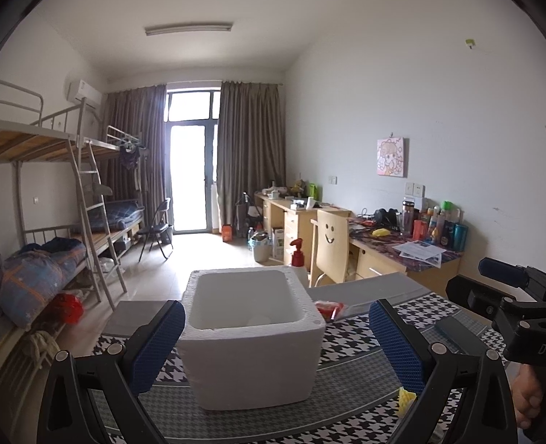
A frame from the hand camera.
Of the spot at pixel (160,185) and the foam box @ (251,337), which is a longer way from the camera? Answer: The spot at pixel (160,185)
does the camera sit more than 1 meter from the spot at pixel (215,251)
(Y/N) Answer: Y
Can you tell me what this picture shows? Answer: A dorm-like room with metal bunk beds on the left, cluttered desks on the right, and a white foam box on a patterned tabletop between the gripper's fingers.
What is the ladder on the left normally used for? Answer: Climbing up to the top bunk.
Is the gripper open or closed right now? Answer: It's open.
